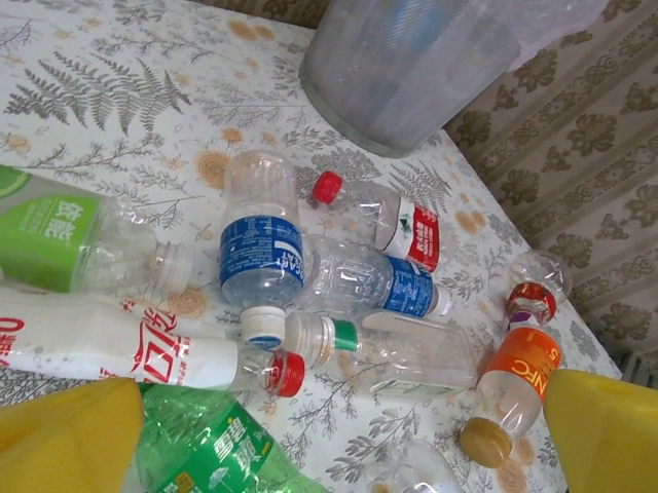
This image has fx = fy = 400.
Seen from the camera, does the red cap near <327, 185> have to move closer or farther to get over to the green bottle near <202, 444>?
Answer:
closer
The red cap near <327, 185> is the destination. Which way should the green bottle near <202, 444> be pushed: left or right?
Answer:
right
Is the Pocari Sweat bottle near <261, 264> wider than 2.7 cm in width? Reply YES or NO.
Answer:
YES
What camera-frame translation would place the green bottle near <202, 444> exactly where the Pocari Sweat bottle near <261, 264> is (left/right, up/down, forward/back)? Use cm. Use signs: + is right and down and forward.
Answer:
[1.6, -8.6, 7.9]
